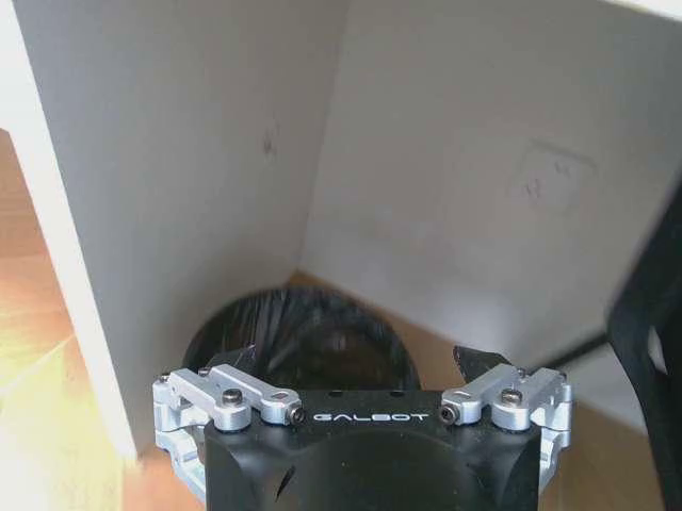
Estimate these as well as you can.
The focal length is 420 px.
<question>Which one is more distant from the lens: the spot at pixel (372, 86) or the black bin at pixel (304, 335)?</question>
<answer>the spot at pixel (372, 86)</answer>
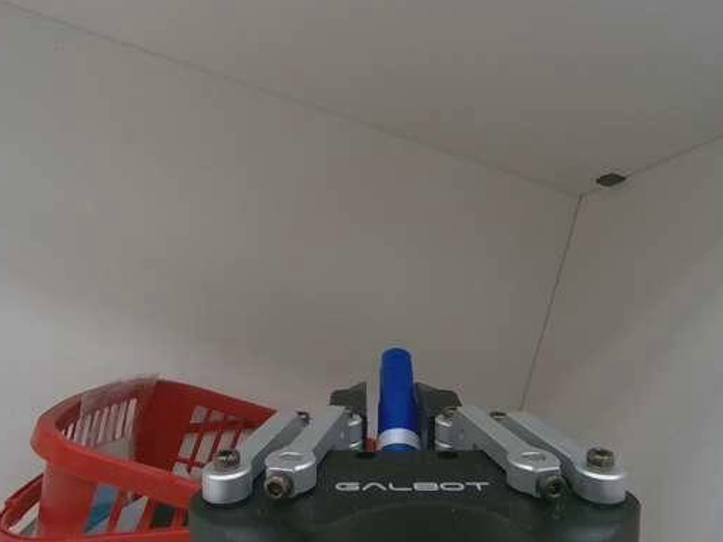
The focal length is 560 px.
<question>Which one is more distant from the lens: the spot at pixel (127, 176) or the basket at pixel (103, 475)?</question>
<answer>the spot at pixel (127, 176)</answer>
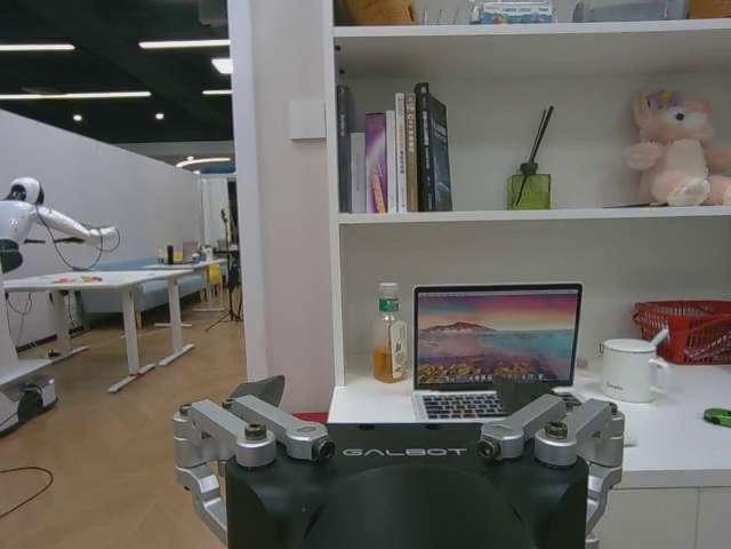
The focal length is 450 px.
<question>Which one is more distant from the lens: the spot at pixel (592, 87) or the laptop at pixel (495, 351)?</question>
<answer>the spot at pixel (592, 87)</answer>
